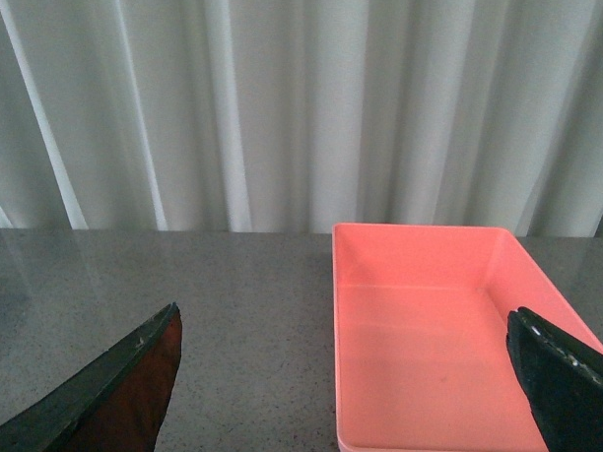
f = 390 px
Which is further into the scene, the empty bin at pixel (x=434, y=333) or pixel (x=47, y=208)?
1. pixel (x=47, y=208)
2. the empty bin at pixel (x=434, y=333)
1
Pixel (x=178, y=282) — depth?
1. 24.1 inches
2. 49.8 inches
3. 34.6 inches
1
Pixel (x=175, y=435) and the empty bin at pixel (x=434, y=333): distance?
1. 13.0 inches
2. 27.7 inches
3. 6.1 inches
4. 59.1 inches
1
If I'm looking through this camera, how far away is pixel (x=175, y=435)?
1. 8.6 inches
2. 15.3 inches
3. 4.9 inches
2
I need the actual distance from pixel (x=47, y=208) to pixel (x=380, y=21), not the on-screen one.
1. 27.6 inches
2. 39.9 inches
1
